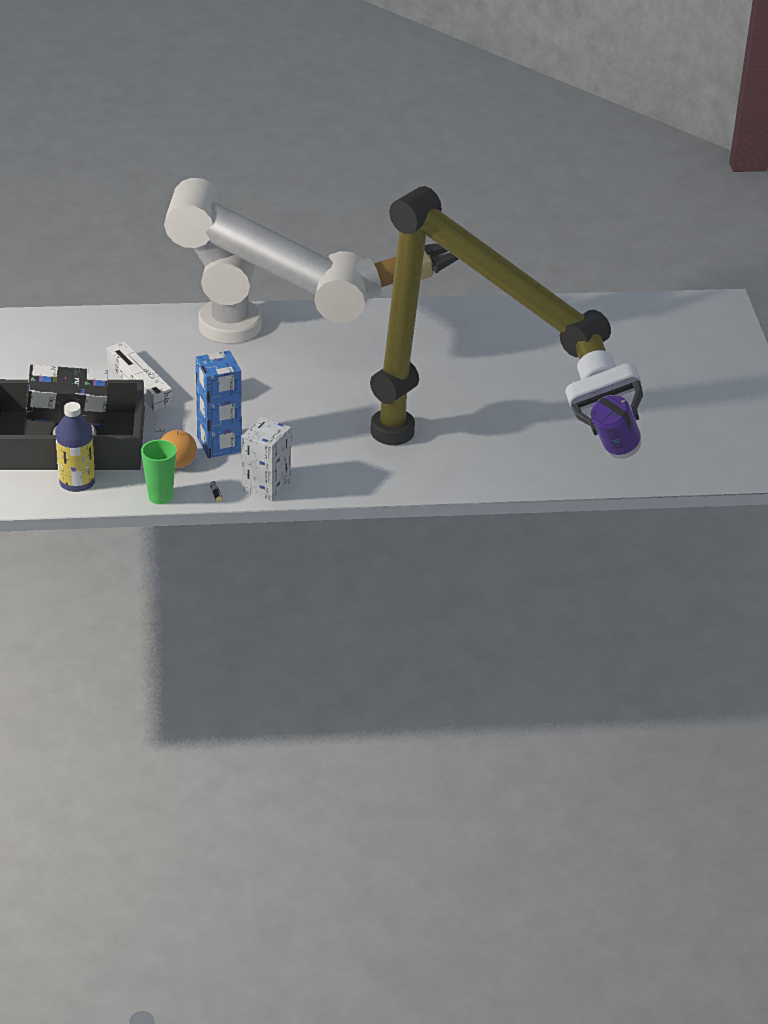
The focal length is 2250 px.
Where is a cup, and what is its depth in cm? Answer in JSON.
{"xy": [159, 470], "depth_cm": 425.2}
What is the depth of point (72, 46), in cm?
716.0
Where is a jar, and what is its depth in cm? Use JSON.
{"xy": [616, 426], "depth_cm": 402.7}
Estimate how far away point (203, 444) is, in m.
4.444
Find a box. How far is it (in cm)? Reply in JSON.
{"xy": [266, 458], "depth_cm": 427.4}
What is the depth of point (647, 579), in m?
5.169
